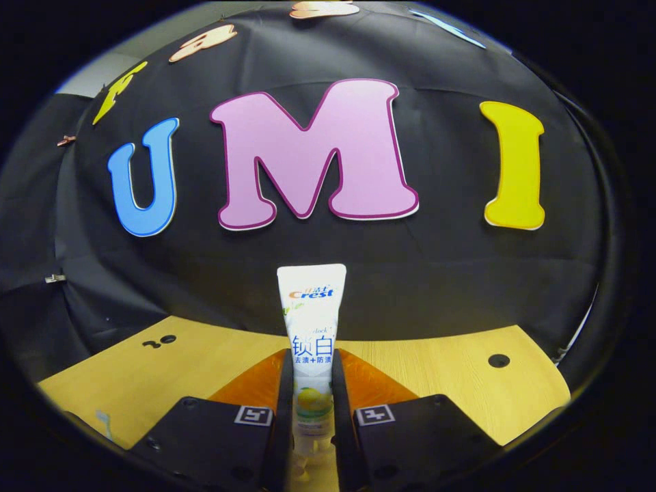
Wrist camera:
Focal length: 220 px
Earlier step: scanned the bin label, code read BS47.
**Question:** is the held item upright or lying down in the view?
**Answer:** It's upright, held between the two fingers.

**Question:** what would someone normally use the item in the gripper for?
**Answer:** Brushing teeth

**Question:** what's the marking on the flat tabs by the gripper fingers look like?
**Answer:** Each tab has a black-and-white square marker on it, like a fiducial tag.

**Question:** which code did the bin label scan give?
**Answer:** The bin label scan gave BS47.

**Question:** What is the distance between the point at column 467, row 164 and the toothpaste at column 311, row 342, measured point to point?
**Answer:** 39.0 cm.

